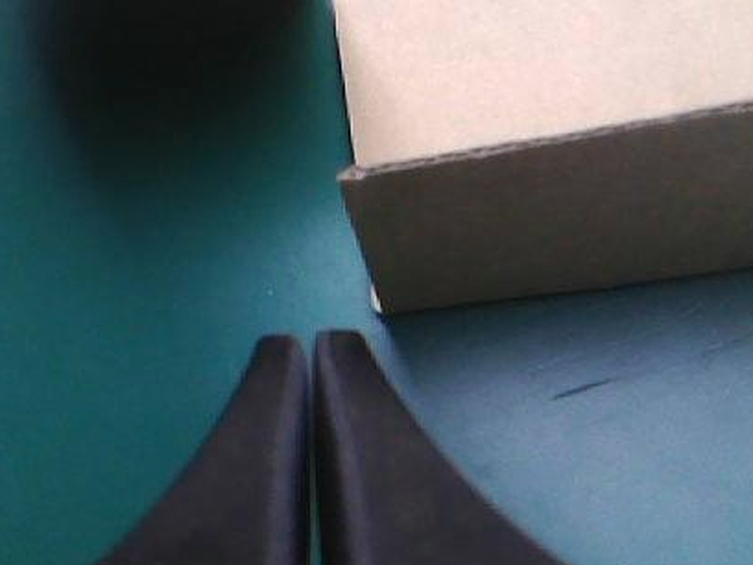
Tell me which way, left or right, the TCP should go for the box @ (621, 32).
Right.
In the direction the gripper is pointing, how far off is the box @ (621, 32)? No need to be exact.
13 cm.
